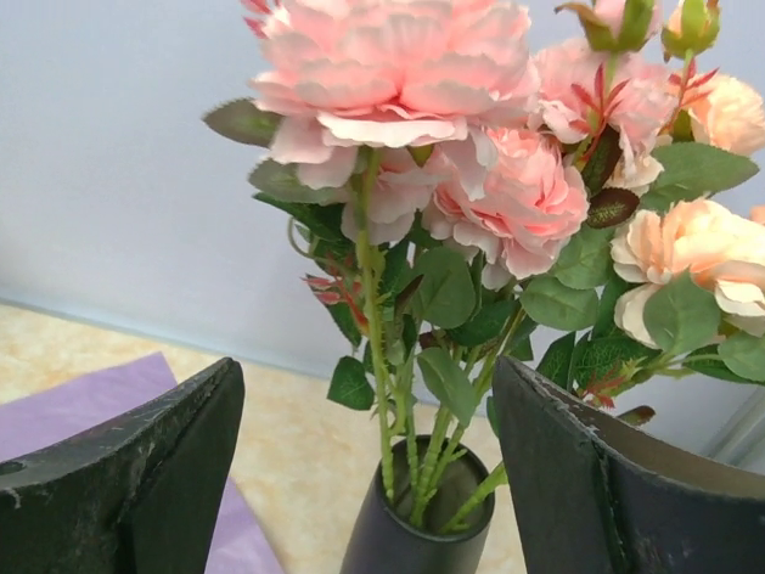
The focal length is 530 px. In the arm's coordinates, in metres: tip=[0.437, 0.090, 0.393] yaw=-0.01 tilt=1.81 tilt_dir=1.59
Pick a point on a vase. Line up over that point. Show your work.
Vase: at (398, 553)
Spot straight below the gripper: below the image
Error right in the image ≈ 0.041 m
Error up in the image ≈ 0.045 m
Image right, in the arm's axes = (cos(yaw), sin(yaw)) = (cos(-0.01), sin(-0.01)) = (1.000, -0.010)
Image up, in the arm's axes = (-sin(yaw), cos(yaw)) = (0.010, 1.000)
Move = error right · image right + error up · image up = 0.041 · (1.000, -0.010) + 0.045 · (0.010, 1.000) = (0.041, 0.045) m
Goal = tip + move = (0.437, 0.090) + (0.041, 0.045) = (0.478, 0.135) m
Distance to move = √(0.041² + 0.045²) = 0.061 m
Lined up to begin with (within 0.02 m)? 0.061 ≥ 0.02, so no
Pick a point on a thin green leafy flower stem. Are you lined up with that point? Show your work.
Thin green leafy flower stem: at (365, 252)
Spot straight below the gripper: below the image
Error right in the image ≈ -0.003 m
Error up in the image ≈ 0.063 m
Image right, in the arm's axes = (cos(yaw), sin(yaw)) = (cos(-0.01), sin(-0.01)) = (1.000, -0.010)
Image up, in the arm's axes = (-sin(yaw), cos(yaw)) = (0.010, 1.000)
Move = error right · image right + error up · image up = -0.003 · (1.000, -0.010) + 0.063 · (0.010, 1.000) = (-0.002, 0.063) m
Goal = tip + move = (0.437, 0.090) + (-0.002, 0.063) = (0.435, 0.153) m
Distance to move = √((-0.002)² + 0.063²) = 0.063 m
Lined up (within 0.02 m)? 0.063 ≥ 0.02, so no
